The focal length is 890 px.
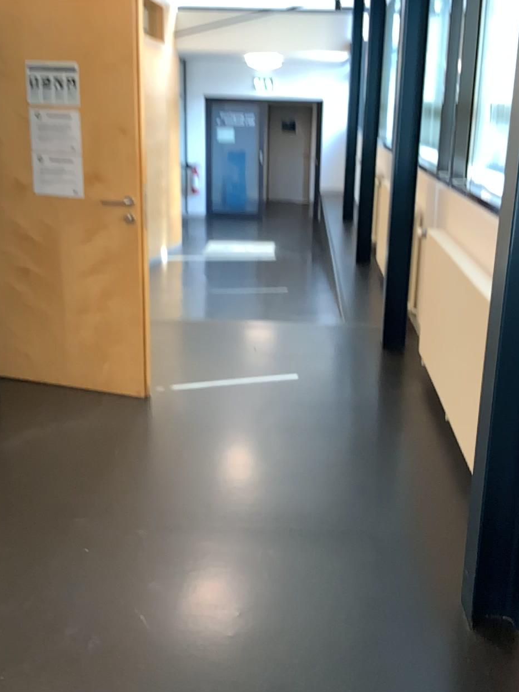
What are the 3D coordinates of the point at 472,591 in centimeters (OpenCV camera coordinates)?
(66, 77, 274)

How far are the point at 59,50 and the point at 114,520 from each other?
2.45 m

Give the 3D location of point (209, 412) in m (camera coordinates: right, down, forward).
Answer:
(-0.25, 0.34, 4.55)

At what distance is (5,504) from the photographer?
3.49 meters

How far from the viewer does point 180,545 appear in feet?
10.5

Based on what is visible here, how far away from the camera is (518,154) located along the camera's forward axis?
7.97 ft

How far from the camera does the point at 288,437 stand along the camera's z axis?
4227mm

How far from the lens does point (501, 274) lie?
248cm

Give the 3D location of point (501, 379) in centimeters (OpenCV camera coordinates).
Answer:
(69, 10, 254)

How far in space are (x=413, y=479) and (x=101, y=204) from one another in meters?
2.13

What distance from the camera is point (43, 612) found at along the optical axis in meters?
2.76

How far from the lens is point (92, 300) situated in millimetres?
4774

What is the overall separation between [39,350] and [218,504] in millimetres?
1904

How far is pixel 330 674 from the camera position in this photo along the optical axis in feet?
8.14

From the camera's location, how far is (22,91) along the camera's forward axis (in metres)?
4.62
